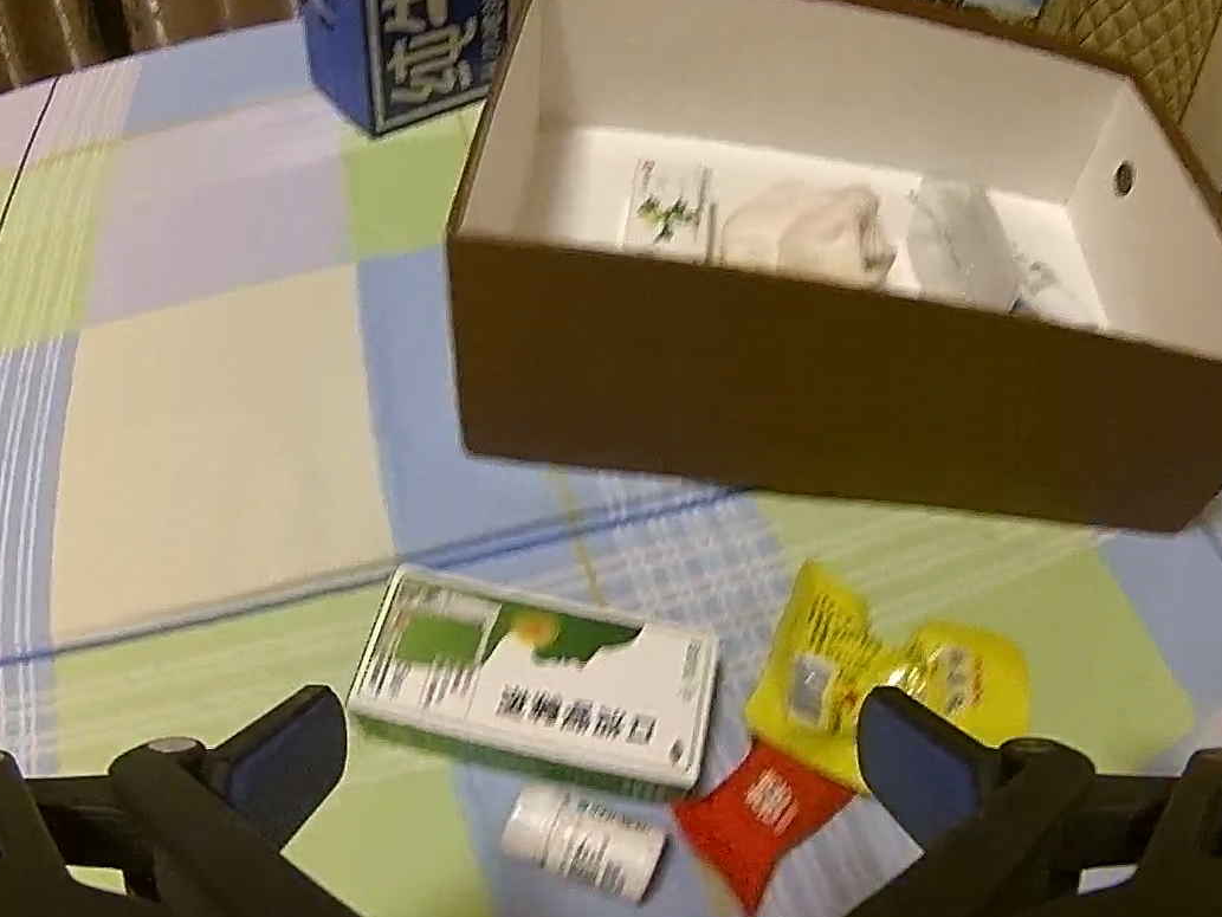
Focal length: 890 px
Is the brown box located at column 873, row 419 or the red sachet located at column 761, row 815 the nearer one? The red sachet
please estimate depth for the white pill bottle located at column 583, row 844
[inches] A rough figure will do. 10 inches
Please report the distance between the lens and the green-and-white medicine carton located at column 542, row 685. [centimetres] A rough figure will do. 28 centimetres
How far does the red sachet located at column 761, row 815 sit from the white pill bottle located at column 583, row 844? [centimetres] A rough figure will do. 6 centimetres
